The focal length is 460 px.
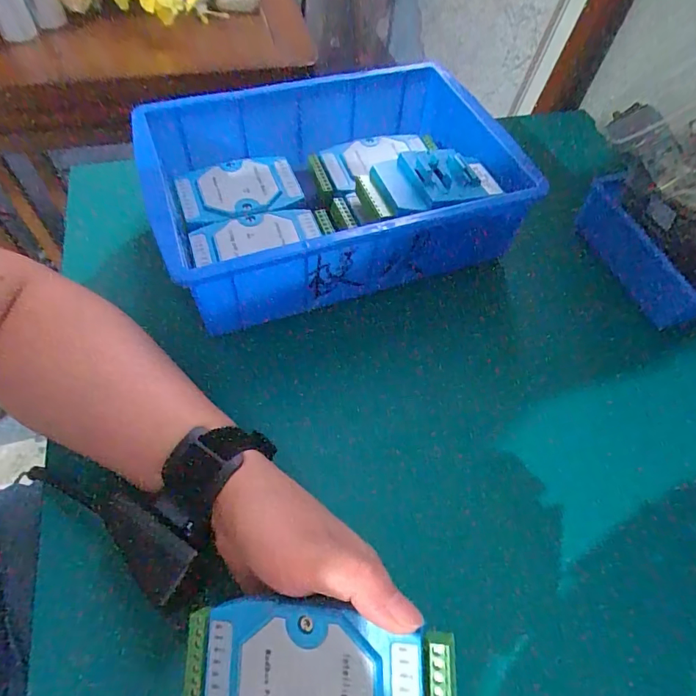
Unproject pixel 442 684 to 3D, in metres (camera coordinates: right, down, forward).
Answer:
(0.038, 0.135, 0.185)

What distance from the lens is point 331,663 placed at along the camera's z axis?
0.196m

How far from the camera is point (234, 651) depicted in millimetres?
212

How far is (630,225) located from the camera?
1.216 feet

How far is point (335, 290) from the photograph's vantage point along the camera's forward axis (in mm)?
373

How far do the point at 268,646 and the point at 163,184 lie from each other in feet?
1.178

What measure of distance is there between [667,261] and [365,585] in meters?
0.354

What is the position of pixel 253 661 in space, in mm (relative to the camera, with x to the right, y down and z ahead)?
(-42, 141, 207)

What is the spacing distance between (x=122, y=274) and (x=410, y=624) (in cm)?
47.0

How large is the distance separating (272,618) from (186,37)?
789 mm

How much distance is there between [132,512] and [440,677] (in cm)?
18.4

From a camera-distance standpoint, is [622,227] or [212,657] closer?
[212,657]

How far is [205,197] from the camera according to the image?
0.397 meters

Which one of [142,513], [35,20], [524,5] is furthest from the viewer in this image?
[35,20]

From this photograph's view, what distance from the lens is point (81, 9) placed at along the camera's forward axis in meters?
0.703

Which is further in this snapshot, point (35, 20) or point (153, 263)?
point (35, 20)

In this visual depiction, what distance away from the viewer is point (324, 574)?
0.200 metres

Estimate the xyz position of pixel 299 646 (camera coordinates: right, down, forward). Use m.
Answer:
(-0.021, 0.131, 0.202)

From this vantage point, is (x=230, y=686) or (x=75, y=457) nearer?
(x=230, y=686)

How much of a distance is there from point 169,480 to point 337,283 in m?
0.189

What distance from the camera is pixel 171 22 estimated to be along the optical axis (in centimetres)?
67.6

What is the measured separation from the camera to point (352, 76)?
0.427 m

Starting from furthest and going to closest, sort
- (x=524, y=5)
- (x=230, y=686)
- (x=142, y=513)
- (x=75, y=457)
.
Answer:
(x=524, y=5) → (x=75, y=457) → (x=142, y=513) → (x=230, y=686)
